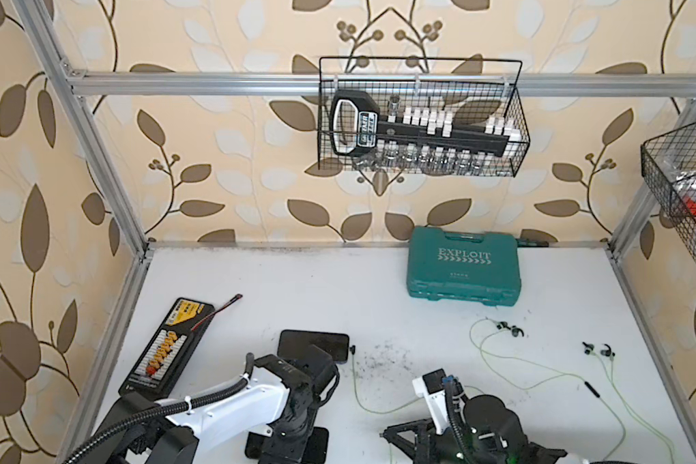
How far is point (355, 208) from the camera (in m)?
1.187
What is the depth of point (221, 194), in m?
1.151
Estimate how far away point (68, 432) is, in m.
0.984
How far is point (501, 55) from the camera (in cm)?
90.6
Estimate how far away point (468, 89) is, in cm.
92.7
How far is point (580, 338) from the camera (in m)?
1.070
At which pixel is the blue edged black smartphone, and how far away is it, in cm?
(331, 344), 106.9 cm
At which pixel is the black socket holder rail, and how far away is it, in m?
(355, 125), 0.860 m
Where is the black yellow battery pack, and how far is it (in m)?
(155, 375), 0.958 m
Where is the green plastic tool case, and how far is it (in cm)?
(442, 263), 114.1 cm
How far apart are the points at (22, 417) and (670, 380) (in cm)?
124.0
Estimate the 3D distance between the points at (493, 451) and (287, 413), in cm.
27.9
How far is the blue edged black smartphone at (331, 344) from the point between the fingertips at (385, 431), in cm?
28.6
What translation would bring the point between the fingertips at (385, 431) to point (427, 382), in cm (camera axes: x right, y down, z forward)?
5.9, -9.2, -6.3
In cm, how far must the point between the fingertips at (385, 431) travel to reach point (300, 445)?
14.2
